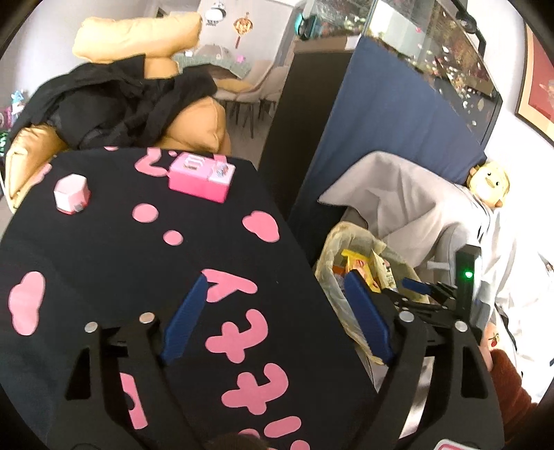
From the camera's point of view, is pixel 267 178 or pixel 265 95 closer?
pixel 267 178

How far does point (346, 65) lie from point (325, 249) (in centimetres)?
40.9

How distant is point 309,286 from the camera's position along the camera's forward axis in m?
0.298

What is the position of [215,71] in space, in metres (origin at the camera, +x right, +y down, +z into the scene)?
(-0.674, -1.693, 1.902)

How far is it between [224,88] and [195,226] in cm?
206.2

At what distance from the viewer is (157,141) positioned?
524 mm

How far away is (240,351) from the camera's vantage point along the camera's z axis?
7.67 inches

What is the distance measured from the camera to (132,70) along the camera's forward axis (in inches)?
20.88

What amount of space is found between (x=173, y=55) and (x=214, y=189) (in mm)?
925

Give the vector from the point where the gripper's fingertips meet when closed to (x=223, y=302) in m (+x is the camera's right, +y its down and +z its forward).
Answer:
(-0.061, 0.062, 0.104)

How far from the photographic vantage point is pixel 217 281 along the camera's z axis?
0.835 ft

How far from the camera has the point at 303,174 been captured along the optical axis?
0.563 meters

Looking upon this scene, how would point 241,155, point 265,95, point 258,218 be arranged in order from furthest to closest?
1. point 265,95
2. point 241,155
3. point 258,218

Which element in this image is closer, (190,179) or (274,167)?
(190,179)

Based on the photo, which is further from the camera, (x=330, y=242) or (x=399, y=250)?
(x=399, y=250)

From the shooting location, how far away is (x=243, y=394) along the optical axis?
15.7cm

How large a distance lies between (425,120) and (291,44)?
11.283ft

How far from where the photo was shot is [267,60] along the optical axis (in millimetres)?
1788

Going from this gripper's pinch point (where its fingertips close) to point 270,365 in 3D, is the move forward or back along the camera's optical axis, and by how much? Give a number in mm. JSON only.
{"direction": "forward", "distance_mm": 62}

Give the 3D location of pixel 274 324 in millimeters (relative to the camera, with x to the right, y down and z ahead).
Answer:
(0, 124, 235)

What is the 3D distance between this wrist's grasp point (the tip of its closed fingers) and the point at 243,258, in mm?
175

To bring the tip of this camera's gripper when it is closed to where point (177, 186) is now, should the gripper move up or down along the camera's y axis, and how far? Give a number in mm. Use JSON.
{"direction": "up", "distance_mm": 98}

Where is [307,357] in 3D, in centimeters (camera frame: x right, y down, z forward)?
(3.9, 16.1, 21.1)

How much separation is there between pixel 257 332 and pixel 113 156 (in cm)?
45.0

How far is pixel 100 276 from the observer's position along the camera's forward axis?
7.34 inches

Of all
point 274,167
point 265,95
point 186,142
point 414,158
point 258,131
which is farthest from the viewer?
point 258,131

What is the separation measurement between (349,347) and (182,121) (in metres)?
0.624
